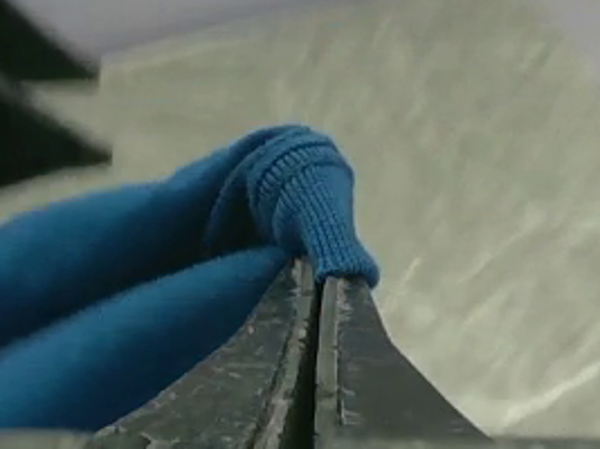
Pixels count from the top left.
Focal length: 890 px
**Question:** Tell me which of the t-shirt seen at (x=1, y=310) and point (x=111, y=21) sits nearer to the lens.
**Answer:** The nearer to the camera, of the t-shirt seen at (x=1, y=310) and point (x=111, y=21), is the t-shirt seen at (x=1, y=310).

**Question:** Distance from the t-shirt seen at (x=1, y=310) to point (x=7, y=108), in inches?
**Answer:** The distance separating point (x=7, y=108) and the t-shirt seen at (x=1, y=310) is roughly 11.1 in.

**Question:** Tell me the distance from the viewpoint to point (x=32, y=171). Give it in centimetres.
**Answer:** Measured from the camera, point (x=32, y=171) is 47.7 cm away.

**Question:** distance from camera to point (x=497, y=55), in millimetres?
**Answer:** In this image, the depth of point (x=497, y=55) is roughly 908 mm.

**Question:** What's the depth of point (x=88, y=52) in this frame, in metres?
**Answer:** Point (x=88, y=52) lies at roughly 0.915 m from the camera.

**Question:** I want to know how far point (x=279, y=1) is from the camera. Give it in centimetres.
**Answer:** The z-distance from the camera to point (x=279, y=1) is 95.8 cm.

